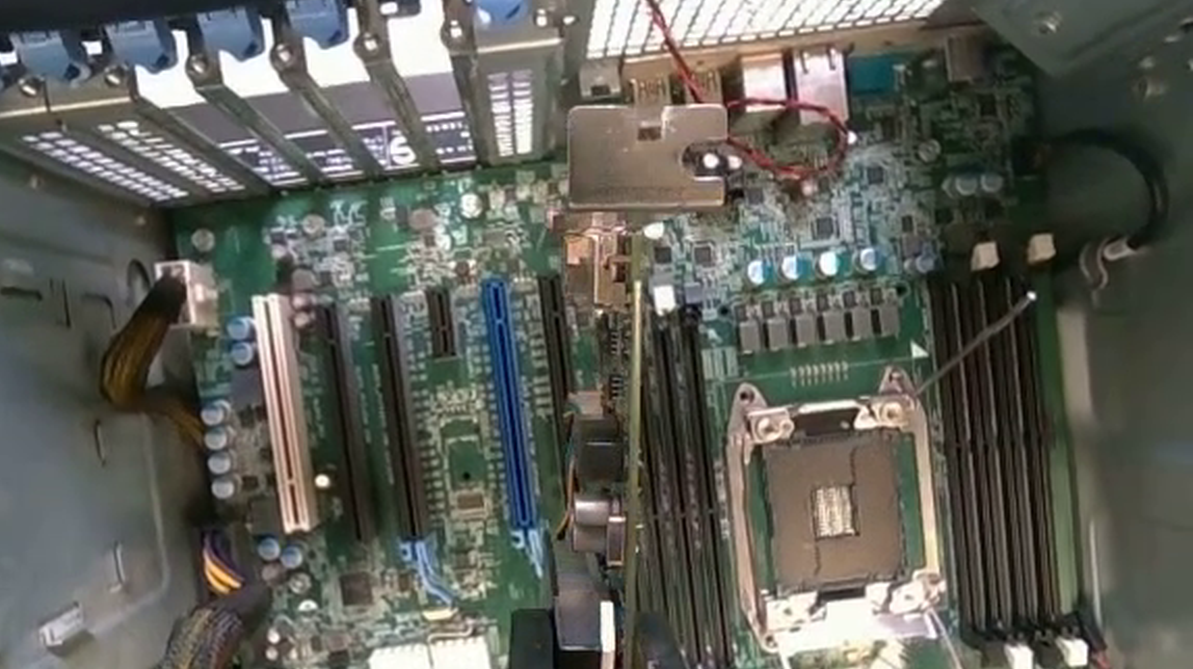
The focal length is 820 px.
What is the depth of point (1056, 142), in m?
0.284
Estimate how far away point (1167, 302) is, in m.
0.255
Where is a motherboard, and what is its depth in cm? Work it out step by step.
Pixel: (849, 526)
Edges: (209, 482), (1061, 409)
Size in pixels = √((1061 − 209)² + (482 − 409)²) = 855 px
Actual size ≈ 31.8 cm
Distance from the camera = focal length × actual size ÷ size in pixels = 820 × 31.8 ÷ 855 = 30.5 cm
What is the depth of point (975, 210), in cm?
29.9
